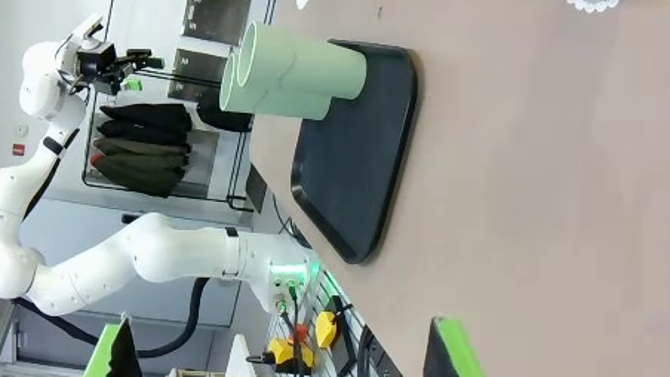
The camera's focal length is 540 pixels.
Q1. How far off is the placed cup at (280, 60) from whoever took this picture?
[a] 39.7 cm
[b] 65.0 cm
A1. b

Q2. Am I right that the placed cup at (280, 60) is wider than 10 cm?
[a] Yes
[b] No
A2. b

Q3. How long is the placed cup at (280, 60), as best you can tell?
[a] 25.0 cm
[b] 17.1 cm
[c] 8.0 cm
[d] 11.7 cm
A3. b

